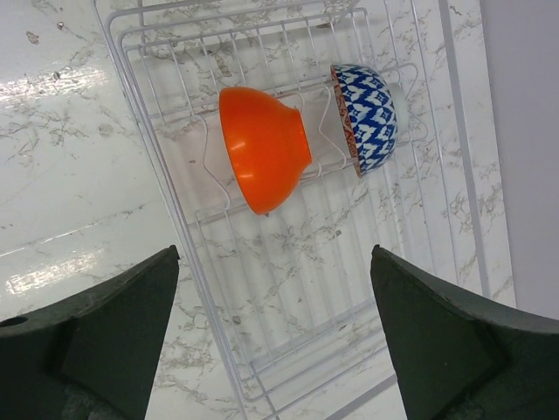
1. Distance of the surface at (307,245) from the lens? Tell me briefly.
The surface at (307,245) appears at a camera distance of 42.3 cm.
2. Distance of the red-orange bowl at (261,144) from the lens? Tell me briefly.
The red-orange bowl at (261,144) appears at a camera distance of 25.4 cm.
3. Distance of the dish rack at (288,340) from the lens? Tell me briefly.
The dish rack at (288,340) appears at a camera distance of 42.7 cm.
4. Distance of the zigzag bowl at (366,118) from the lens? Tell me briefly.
The zigzag bowl at (366,118) appears at a camera distance of 29.3 cm.
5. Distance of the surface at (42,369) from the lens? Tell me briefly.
The surface at (42,369) appears at a camera distance of 6.5 cm.
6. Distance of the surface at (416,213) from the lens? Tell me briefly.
The surface at (416,213) appears at a camera distance of 48.5 cm.
